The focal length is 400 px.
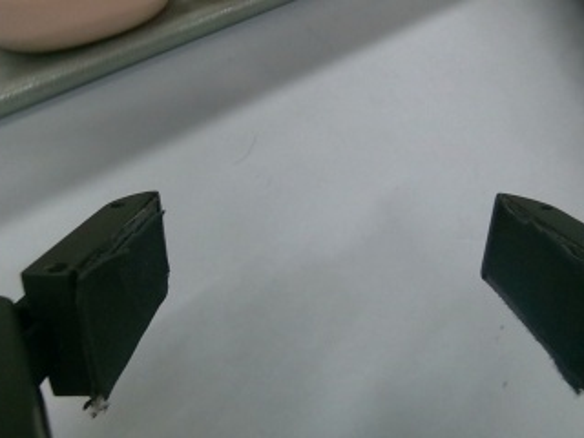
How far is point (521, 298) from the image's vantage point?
0.079 m

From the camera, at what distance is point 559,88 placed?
7.36 inches

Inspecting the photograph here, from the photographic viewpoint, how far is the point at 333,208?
14.9 centimetres

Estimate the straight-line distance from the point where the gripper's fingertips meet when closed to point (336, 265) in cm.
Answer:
3.2

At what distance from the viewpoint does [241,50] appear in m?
0.183

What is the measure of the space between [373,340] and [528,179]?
9.7 cm

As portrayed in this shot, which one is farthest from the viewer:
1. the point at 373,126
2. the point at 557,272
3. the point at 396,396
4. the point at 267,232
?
the point at 373,126

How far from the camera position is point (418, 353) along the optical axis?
128 mm

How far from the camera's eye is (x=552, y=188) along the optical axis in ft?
0.527

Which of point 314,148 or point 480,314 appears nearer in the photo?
point 480,314

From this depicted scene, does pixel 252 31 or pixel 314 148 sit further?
pixel 252 31

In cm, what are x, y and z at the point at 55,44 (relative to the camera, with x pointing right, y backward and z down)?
(-9.1, -15.4, -6.8)

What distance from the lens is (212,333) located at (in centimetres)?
12.6

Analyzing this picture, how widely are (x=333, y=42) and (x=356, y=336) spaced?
137mm

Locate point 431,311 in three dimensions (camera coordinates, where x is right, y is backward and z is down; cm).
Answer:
(4.8, -13.4, 3.1)

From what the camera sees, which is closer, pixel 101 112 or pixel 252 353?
pixel 252 353

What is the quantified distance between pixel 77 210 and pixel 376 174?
112 millimetres

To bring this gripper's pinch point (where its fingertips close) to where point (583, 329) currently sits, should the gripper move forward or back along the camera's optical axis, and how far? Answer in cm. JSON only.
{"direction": "back", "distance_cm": 4.8}

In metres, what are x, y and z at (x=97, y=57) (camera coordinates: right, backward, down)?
(-0.080, -0.164, -0.067)

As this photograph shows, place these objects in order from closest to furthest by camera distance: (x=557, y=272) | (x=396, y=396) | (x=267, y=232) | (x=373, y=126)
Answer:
(x=557, y=272)
(x=396, y=396)
(x=267, y=232)
(x=373, y=126)

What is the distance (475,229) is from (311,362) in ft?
0.264

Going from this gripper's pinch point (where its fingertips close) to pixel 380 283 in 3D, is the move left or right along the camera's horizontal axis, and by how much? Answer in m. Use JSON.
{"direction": "right", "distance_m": 0.018}

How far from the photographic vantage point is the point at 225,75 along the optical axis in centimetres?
17.5

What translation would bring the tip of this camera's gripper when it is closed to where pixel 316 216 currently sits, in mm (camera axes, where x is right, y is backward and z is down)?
(-3, -36, -3)

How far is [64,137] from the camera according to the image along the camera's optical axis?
0.155m

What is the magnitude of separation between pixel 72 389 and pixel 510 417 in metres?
0.122

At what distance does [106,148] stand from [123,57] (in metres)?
0.044
